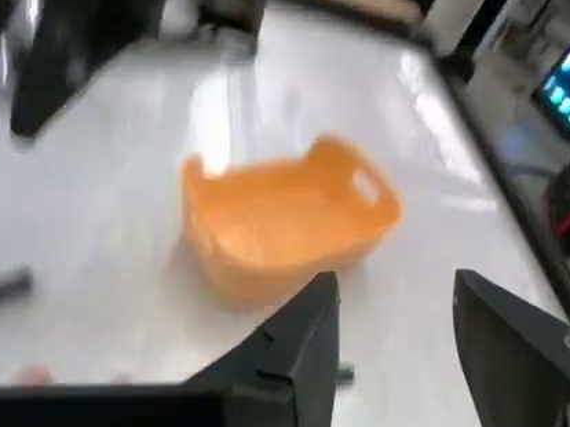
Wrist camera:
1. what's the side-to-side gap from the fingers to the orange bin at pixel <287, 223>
From here, 6.1 centimetres left.
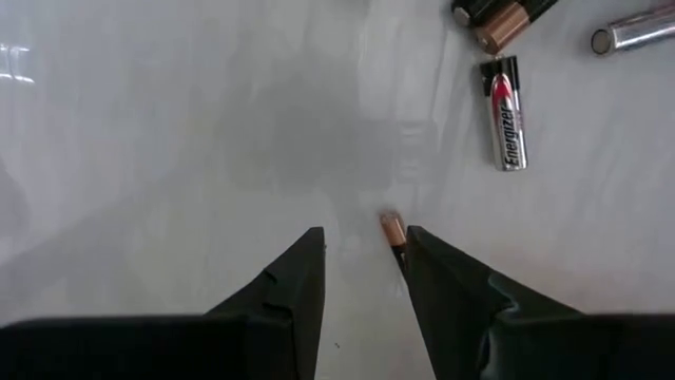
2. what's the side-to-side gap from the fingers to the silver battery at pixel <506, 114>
From here, 6.3 centimetres right.
